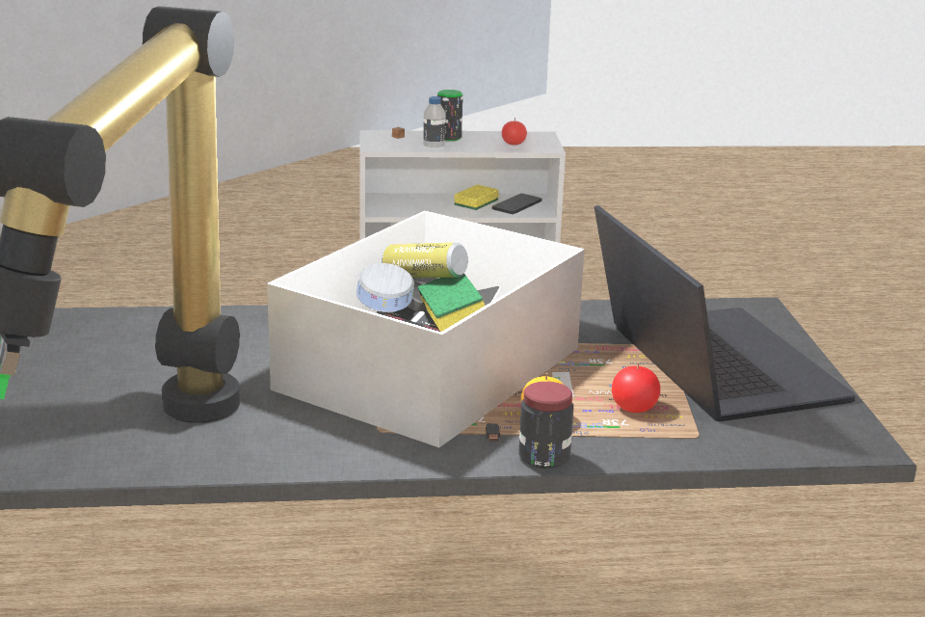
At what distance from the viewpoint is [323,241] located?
5.29 meters

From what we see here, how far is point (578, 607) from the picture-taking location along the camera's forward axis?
10.186 ft

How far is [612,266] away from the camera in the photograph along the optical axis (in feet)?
7.05

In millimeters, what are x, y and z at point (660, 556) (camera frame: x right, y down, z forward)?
(487, 611, 3309)

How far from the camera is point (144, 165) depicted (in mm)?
5600

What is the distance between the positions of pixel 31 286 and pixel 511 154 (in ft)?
7.01

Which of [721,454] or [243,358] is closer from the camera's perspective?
[721,454]

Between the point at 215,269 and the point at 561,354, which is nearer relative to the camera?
the point at 215,269

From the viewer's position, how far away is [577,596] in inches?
123.87

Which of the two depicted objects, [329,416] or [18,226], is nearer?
[18,226]

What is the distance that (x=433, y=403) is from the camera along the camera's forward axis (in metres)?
1.82

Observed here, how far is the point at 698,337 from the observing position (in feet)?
6.22

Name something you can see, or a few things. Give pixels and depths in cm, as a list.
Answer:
- plug (492, 432): 186.8 cm
- jar (546, 424): 176.9 cm

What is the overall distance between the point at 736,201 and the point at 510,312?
4.14 metres

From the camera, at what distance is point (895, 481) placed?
1845 millimetres

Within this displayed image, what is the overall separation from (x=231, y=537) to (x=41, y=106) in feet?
8.17

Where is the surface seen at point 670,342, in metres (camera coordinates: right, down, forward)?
(0.311, 0.051, 2.010)

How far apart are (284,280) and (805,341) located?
866 mm
